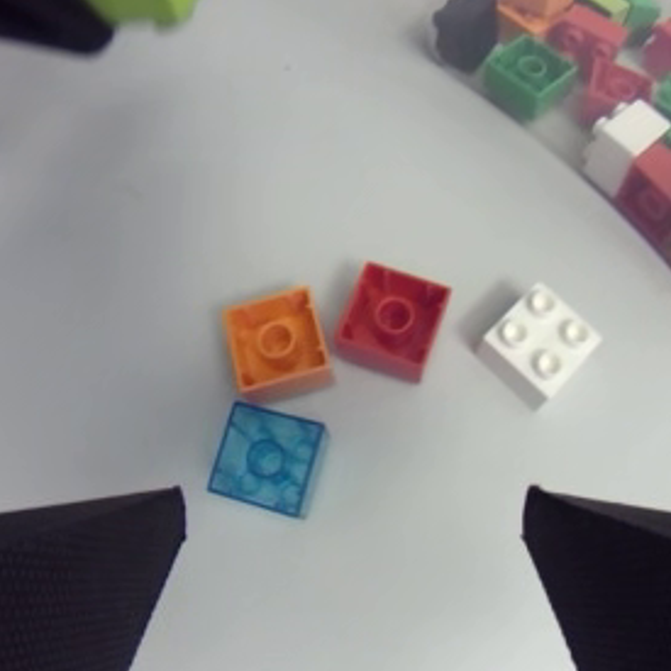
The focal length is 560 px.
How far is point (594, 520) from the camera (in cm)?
7.8
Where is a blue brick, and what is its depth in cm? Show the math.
Position in the image: (272, 440)
Opposite edges: (220, 445), (316, 472)
Size in the image = √((316 - 220)² + (472 - 445)²) = 100 px
Physical size ≈ 3.3 cm
Depth = focal length × physical size / size in the image = 560 × 3.3 / 100 = 18.5 cm
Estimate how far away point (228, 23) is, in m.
0.278
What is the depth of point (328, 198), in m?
0.231
